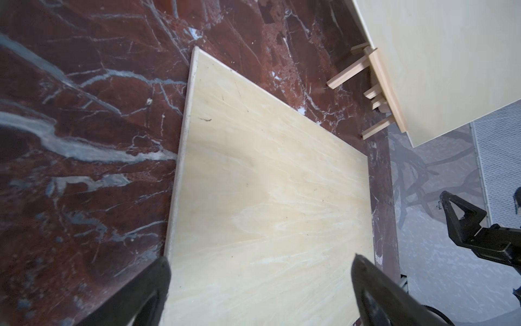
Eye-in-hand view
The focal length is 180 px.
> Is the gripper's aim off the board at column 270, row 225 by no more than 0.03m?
Nope.
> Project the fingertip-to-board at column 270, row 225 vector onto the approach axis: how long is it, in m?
0.09m.
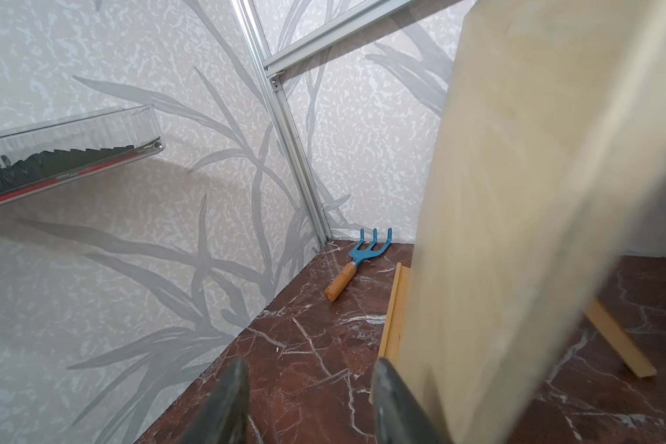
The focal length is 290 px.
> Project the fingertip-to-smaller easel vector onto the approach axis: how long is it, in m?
0.15m.
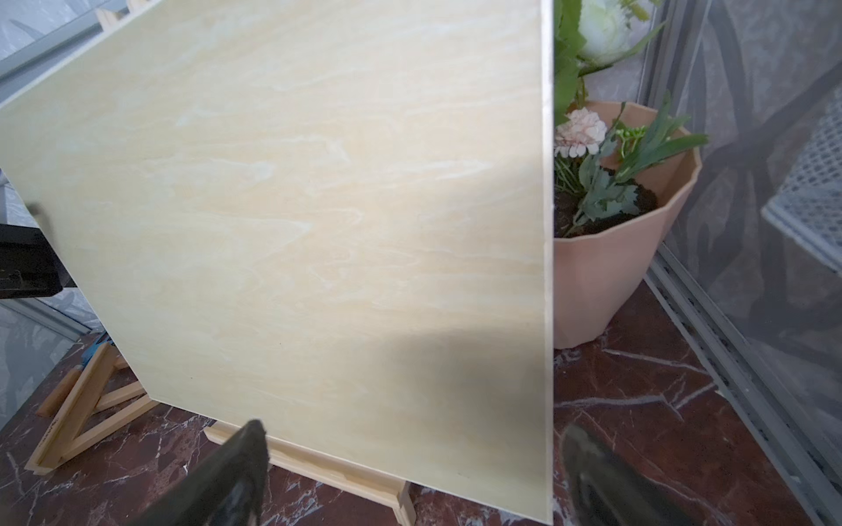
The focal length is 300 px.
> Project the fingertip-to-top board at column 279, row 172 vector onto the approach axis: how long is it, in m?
0.09m.
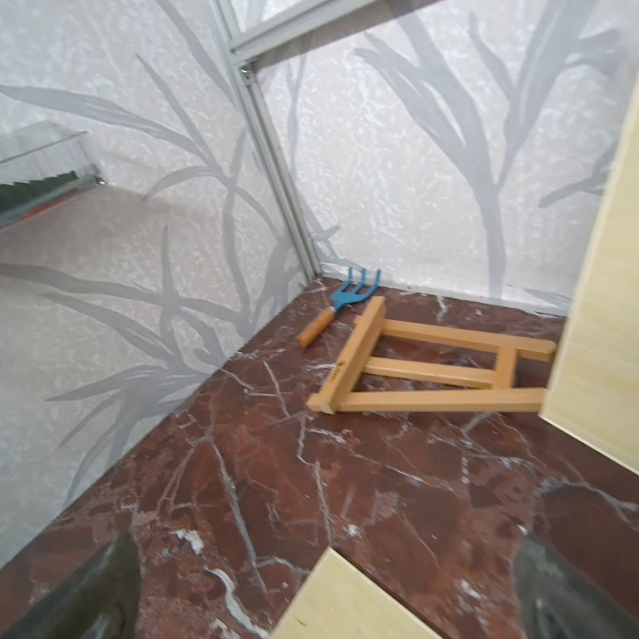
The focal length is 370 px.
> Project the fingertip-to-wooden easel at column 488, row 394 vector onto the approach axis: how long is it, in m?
0.27m.
